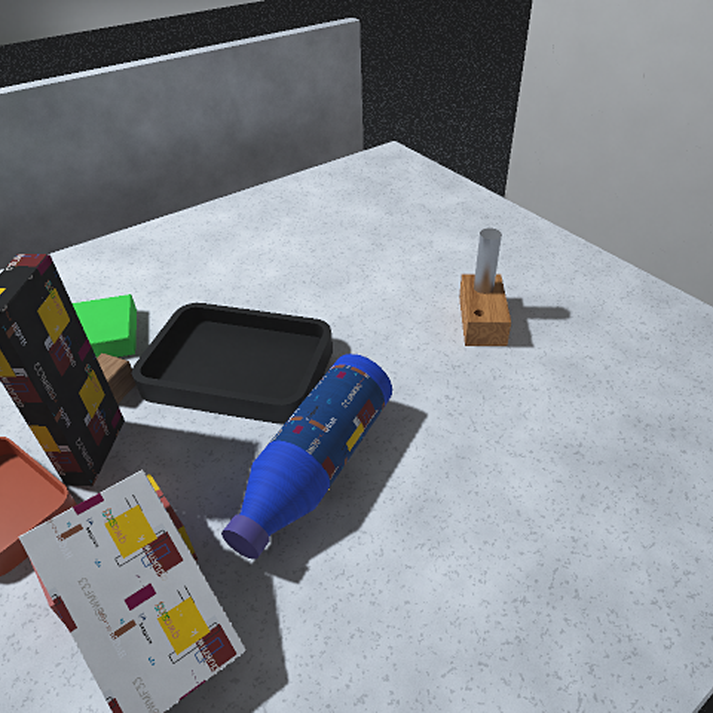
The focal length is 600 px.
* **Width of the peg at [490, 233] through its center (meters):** 0.021 metres
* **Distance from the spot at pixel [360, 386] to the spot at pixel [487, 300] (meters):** 0.188 metres
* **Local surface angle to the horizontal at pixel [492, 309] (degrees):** 0 deg
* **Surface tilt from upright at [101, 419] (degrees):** 0 deg
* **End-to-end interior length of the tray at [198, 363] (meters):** 0.146 metres
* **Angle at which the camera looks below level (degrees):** 43 deg
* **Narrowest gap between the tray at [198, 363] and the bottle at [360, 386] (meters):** 0.011 metres
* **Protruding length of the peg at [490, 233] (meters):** 0.063 metres
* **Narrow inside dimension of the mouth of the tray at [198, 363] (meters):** 0.102 metres
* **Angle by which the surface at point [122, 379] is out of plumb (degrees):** 1 deg
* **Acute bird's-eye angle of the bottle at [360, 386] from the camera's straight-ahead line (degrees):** 31 deg
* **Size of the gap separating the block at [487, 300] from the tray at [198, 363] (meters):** 0.130 metres
